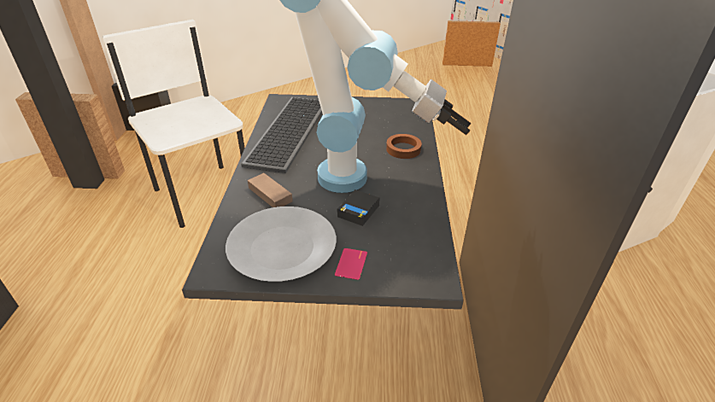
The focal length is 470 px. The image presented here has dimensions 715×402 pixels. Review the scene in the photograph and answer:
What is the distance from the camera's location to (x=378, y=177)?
4.182 feet

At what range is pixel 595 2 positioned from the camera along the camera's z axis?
0.904m

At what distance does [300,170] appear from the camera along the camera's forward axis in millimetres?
1297

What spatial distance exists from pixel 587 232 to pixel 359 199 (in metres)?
0.512

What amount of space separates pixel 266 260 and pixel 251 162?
0.384 meters

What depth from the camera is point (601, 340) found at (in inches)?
72.48

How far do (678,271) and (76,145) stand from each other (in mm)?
3016

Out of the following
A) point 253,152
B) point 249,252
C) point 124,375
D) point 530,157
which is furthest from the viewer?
point 124,375

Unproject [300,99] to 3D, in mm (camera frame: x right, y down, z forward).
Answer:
(-198, -351, 1607)

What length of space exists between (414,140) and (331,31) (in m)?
0.485

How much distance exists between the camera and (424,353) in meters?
1.785

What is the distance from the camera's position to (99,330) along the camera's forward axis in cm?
185.5

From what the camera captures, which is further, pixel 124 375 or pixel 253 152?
pixel 124 375

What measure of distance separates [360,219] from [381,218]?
6.1cm

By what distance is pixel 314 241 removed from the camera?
1.062 m

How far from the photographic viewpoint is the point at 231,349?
179.2cm

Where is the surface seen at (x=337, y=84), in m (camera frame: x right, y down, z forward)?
(-0.045, -0.266, 1.067)

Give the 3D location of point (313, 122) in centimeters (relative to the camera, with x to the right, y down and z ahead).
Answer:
(-14.2, -25.1, 148.5)

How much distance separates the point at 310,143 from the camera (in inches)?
55.47

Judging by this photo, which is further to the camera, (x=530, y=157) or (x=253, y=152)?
(x=253, y=152)

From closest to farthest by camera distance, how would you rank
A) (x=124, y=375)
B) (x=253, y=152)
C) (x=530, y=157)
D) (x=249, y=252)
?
(x=249, y=252)
(x=530, y=157)
(x=253, y=152)
(x=124, y=375)

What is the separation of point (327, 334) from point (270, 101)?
92.4 centimetres
